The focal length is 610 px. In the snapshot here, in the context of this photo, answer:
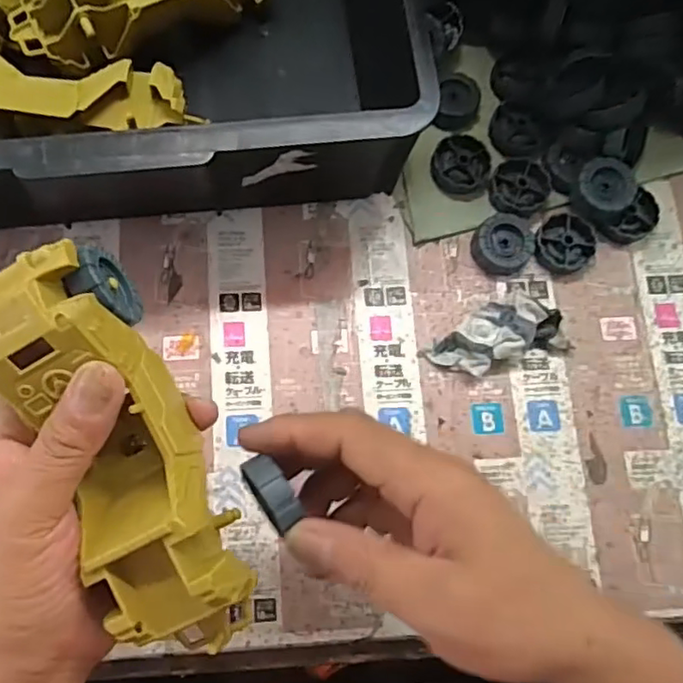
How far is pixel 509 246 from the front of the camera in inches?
16.62

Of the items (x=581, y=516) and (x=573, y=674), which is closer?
(x=573, y=674)

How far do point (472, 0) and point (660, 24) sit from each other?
0.125 metres

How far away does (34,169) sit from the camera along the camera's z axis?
0.970 feet

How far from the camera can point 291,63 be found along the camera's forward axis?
1.479 ft

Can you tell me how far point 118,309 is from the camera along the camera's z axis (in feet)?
0.802

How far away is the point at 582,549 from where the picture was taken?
37.9 cm

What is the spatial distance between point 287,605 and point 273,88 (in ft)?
1.135

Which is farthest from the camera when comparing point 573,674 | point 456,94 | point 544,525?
point 456,94

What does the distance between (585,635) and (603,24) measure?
40.5 cm

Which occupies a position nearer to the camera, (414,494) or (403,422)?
(414,494)

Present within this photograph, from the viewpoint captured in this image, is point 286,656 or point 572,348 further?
point 572,348

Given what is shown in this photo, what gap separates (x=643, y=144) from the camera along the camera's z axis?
447mm

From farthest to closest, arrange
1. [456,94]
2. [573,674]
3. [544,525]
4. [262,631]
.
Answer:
[456,94] > [544,525] > [262,631] > [573,674]

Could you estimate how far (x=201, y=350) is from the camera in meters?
0.385

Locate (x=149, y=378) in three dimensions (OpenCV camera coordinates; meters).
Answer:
(-0.080, 0.015, 0.244)

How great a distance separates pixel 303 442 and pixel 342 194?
0.214m

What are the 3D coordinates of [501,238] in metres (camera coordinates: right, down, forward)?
(0.104, -0.067, 0.423)

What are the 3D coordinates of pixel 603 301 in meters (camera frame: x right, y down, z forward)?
(0.171, -0.025, 0.427)

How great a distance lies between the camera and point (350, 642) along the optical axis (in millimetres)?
352

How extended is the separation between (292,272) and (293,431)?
17.6 cm

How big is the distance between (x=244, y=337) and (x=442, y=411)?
0.440ft

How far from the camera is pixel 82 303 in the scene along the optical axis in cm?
22.3
